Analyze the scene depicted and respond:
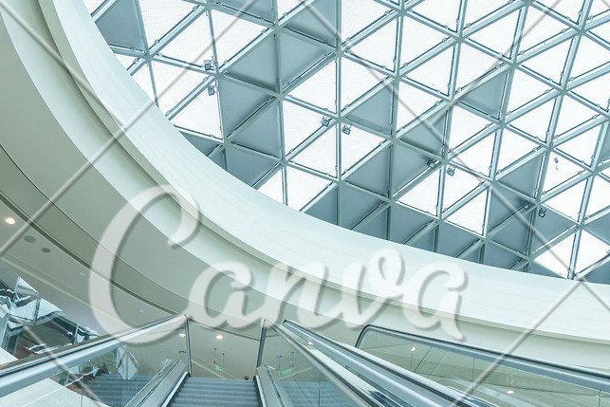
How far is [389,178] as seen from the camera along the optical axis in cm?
2547

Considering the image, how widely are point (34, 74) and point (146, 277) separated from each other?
7.94 meters

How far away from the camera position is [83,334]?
55.2 ft

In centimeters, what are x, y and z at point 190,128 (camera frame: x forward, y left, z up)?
(2276, 340, 214)

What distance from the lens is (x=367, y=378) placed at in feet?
15.0

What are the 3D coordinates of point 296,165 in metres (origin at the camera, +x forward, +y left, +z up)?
(24.40, 0.30, 1.12)

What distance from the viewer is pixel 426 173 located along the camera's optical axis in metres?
25.5

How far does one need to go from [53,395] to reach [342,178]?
2062cm

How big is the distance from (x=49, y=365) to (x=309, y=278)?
621 inches

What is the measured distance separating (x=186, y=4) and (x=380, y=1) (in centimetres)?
503

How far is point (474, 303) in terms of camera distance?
2315cm

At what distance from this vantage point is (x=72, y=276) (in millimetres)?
18097

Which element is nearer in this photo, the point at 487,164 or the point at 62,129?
the point at 62,129

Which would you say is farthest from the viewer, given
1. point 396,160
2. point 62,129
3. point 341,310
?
point 396,160

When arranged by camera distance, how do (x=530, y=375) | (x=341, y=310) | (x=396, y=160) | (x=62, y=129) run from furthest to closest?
(x=396, y=160), (x=341, y=310), (x=62, y=129), (x=530, y=375)

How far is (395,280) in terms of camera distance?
2257cm

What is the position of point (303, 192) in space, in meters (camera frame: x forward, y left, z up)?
(25.23, 0.09, 0.30)

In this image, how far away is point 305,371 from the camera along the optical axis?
25.6ft

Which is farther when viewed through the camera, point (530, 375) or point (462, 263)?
point (462, 263)

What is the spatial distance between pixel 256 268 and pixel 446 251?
11.1 m

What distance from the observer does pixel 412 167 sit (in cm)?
2521

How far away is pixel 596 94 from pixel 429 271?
7.27 m
